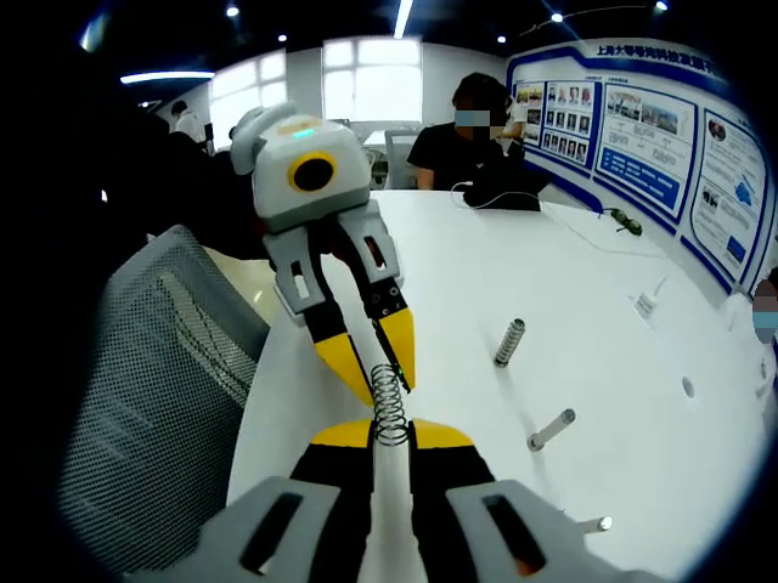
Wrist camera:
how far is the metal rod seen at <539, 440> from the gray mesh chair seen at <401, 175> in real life approximately 1.234 m
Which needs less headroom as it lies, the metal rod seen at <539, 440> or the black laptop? the metal rod
